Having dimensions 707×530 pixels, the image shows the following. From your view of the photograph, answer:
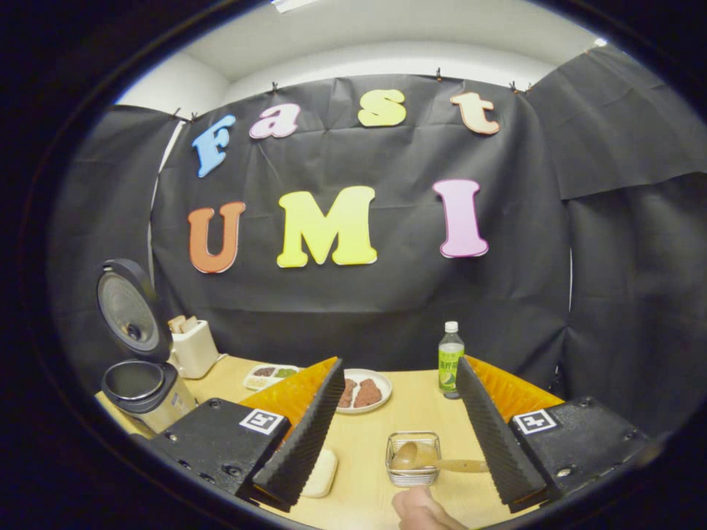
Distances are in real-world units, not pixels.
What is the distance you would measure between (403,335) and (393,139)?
0.838 m

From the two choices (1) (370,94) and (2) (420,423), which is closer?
(2) (420,423)

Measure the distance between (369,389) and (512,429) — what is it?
55.0cm

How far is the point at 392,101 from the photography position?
2.640 feet

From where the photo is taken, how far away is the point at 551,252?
0.622 m

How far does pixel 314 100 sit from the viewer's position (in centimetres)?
83.7

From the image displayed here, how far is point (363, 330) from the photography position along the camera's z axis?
2.536 feet

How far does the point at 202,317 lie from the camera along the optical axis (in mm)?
846

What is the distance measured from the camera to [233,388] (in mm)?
531

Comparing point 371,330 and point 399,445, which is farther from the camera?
point 371,330

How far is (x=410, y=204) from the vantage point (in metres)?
0.766

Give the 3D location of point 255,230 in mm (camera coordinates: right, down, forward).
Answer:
(-379, -147, 838)

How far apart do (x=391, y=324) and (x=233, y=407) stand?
2.380ft

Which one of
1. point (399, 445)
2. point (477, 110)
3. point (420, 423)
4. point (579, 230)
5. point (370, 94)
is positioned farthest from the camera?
point (370, 94)

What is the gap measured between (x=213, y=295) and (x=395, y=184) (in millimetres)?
871

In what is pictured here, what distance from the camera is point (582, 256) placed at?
0.537 meters

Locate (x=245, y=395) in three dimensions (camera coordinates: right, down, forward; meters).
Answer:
(-0.321, 0.394, 0.502)
